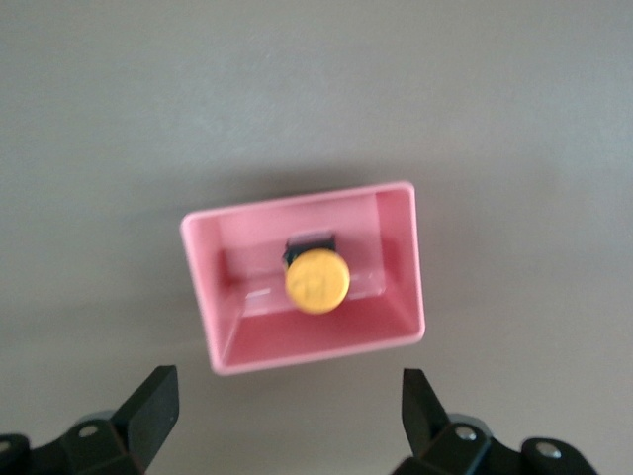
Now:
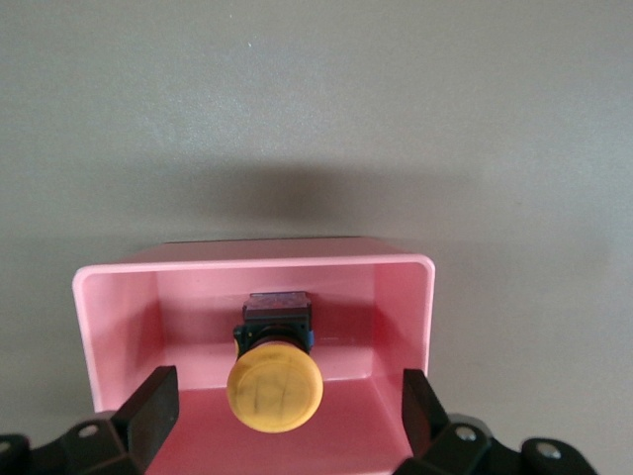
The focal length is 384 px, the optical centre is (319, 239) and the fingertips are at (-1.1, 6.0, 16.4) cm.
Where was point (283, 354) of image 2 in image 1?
[320, 255]
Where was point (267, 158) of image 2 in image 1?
[290, 135]
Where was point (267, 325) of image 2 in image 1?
[306, 248]
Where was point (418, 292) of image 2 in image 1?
[406, 211]
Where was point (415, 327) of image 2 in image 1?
[407, 237]
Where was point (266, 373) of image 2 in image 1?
[311, 268]
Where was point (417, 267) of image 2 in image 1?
[403, 191]
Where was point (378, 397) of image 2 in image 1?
[391, 303]
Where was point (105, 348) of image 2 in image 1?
[205, 271]
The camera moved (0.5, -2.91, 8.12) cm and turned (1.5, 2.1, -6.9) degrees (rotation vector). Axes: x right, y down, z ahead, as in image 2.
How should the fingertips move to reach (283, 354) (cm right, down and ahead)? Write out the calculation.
Match in image 1: (320, 255)
Lens distortion: small
Corrected for the turn = (320, 255) rotated by (-1.5, -2.1, 6.9) degrees = (303, 264)
Parallax in y = 264 - 354 = -90 px
Pixels from centre = 264 - 239 = 25 px
Depth = (focal length * move down - pixels from centre * move ahead) / parallax = (384 * (-2.91) - 25 * 8.12) / (-90) = (-1117.44 - 203) / (-90) = -1320.44 / (-90) = 14.7 cm
Right of the camera = (x - centre x) * depth / focal length = (283 - 319) * 14.7 / 384 = -1.4 cm
Down from the camera = (y - centre y) * depth / focal length = (354 - 239) * 14.7 / 384 = 4.4 cm
Offset = (right, down, depth) - fingertips = (-1.4, 4.4, 14.7) - (-1.1, 6.0, 16.4) = (-0.3, -1.6, -1.7) cm
Would the fingertips close on that exact spot? maybe
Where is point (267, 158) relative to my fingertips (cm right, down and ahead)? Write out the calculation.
Match in image 1: (290, 135)
Lens distortion: small
Corrected for the turn = (290, 135) rotated by (-1.5, -2.1, 6.9) degrees = (288, 142)
Parallax in x = 288 - 267 = 21 px
Pixels from centre = 288 - 319 = -31 px
Depth = (focal length * move right - pixels from centre * move ahead) / parallax = (384 * 0.5 - (-31) * 8.12) / 21 = (192 - (-251.72)) / 21 = 443.72 / 21 = 21.1 cm
Right of the camera = (x - centre x) * depth / focal length = (267 - 319) * 21.1 / 384 = -2.9 cm
Down from the camera = (y - centre y) * depth / focal length = (158 - 239) * 21.1 / 384 = -4.5 cm
Offset = (right, down, depth) - fingertips = (-2.9, -4.5, 21.1) - (-1.1, 6.0, 16.4) = (-1.8, -10.5, 4.7) cm
Would the fingertips close on that exact spot? no
